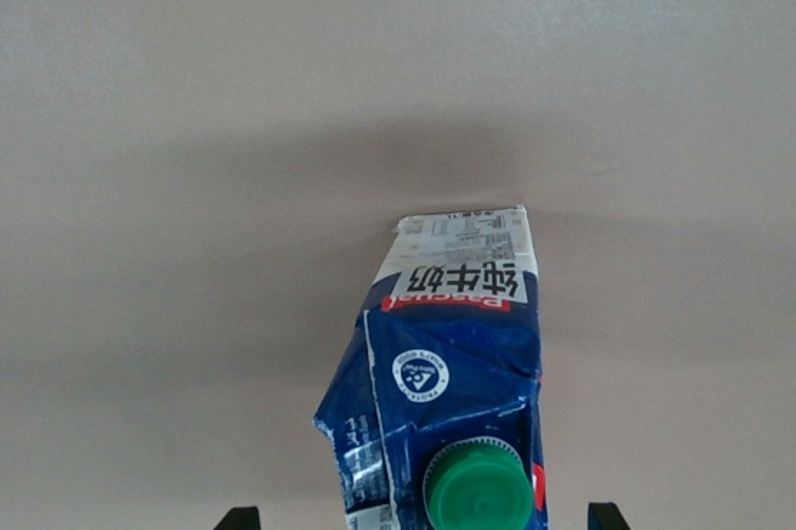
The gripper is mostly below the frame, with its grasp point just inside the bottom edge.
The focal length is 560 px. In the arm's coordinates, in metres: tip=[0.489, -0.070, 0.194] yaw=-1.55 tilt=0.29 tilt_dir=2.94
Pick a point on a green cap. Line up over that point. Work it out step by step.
Green cap: at (477, 504)
Spot straight below the gripper: (425, 513)
Error right in the picture ≈ 0.016 m
Error up in the picture ≈ 0.006 m
Picture right, in the arm's axes = (cos(yaw), sin(yaw)) = (cos(-1.55), sin(-1.55)) = (0.021, -1.000)
Picture up, in the arm's axes = (-sin(yaw), cos(yaw)) = (1.000, 0.021)
Move = error right × picture right + error up × picture up = 0.016 × (0.021, -1.000) + 0.006 × (1.000, 0.021) = (0.006, -0.016) m
New position = tip + move = (0.489, -0.070) + (0.006, -0.016) = (0.495, -0.086) m
Distance to move = √(0.006² + (-0.016)²) = 0.017 m
Already lined up (within 0.02 m)? 0.017 < 0.02, so yes
